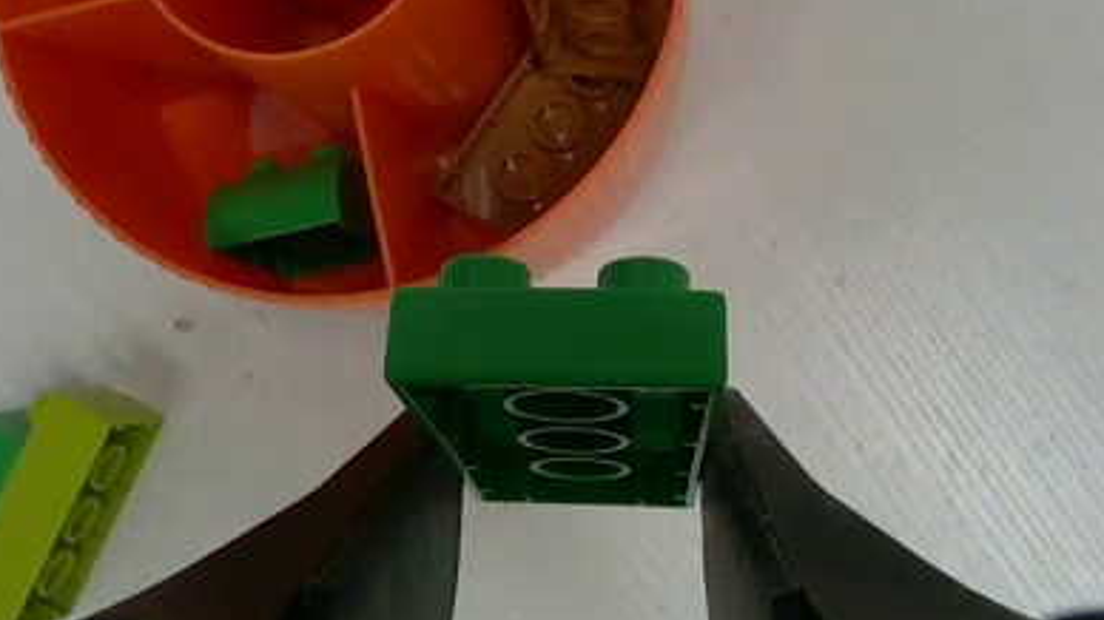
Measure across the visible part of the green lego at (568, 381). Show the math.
Actual size ≈ 3.0 cm
Edges: (388, 378), (723, 384)
Apparent size = √((723 - 388)² + (384 - 378)²) = 335 px
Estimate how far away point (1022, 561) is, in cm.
30.2
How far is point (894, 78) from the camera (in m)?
0.315
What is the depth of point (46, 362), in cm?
32.6
